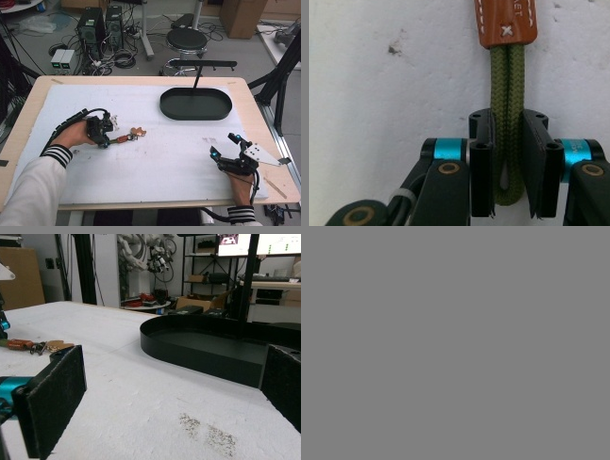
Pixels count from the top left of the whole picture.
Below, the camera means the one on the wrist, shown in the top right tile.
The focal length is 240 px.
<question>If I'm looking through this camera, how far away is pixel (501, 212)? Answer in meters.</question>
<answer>0.115m from the camera.</answer>
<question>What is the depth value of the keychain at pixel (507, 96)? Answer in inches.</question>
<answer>Somewhere near 3.6in.</answer>
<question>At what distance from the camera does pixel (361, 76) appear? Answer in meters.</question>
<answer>I'd estimate 0.119m.</answer>
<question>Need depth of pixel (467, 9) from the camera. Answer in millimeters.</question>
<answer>108mm or so.</answer>
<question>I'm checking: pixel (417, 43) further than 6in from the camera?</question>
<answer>no</answer>
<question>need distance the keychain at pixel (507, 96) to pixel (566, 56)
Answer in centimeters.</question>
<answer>Somewhere around 3.6cm.</answer>
